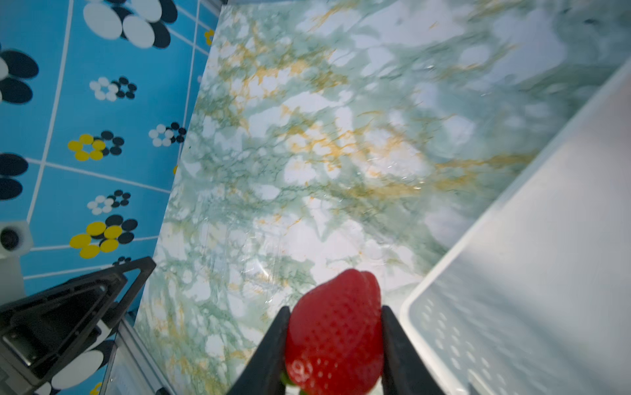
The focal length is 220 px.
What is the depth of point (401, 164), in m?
0.26
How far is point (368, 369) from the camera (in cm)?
6.5
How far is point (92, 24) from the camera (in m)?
0.37
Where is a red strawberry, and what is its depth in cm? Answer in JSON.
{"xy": [334, 347], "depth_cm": 6.5}
